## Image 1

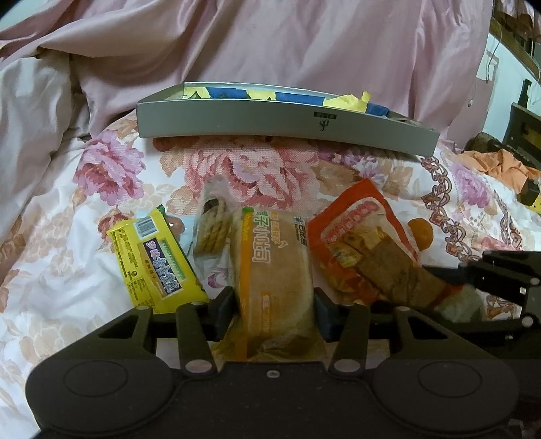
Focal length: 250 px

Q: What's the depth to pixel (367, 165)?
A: 27.5cm
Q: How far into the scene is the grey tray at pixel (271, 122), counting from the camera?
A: 22.0cm
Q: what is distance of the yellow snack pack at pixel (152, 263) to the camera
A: 16.7cm
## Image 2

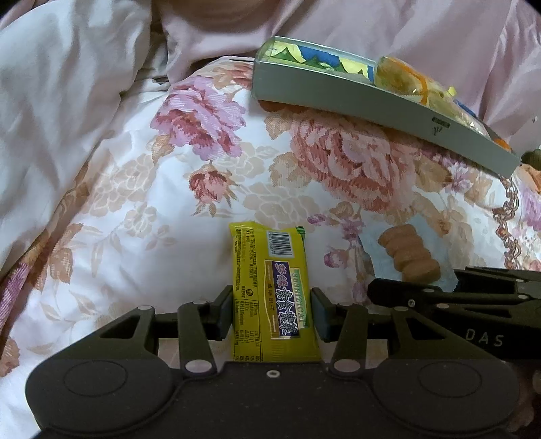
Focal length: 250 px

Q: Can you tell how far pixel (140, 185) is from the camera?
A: 20.9cm
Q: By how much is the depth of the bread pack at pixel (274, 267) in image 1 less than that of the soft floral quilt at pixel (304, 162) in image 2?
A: 10.9cm
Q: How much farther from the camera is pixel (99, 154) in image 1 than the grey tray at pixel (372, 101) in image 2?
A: 4.4cm
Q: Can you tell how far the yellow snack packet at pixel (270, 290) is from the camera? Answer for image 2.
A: 14.1cm
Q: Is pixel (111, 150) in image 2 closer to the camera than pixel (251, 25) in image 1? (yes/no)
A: Yes
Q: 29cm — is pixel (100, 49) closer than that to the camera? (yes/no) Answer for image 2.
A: Yes
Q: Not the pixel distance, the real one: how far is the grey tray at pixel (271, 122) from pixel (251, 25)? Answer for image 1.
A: 39.3cm
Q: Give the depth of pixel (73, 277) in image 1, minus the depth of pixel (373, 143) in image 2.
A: -7.1cm
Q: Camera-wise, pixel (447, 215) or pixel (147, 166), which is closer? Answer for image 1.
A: Pixel (147, 166)
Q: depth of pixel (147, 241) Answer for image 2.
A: 17.8cm
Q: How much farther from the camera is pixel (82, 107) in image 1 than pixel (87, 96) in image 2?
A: 12.6cm
